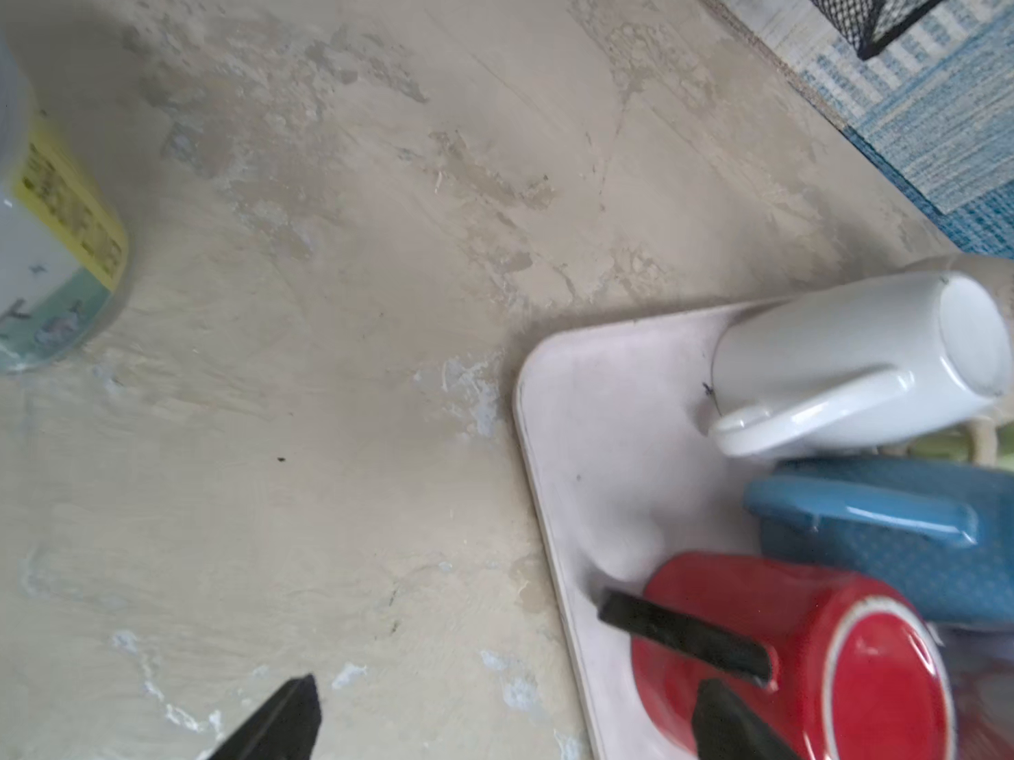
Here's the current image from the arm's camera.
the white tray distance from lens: 23.2 cm
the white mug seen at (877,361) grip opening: 7.2 cm
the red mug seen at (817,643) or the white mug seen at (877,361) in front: the red mug
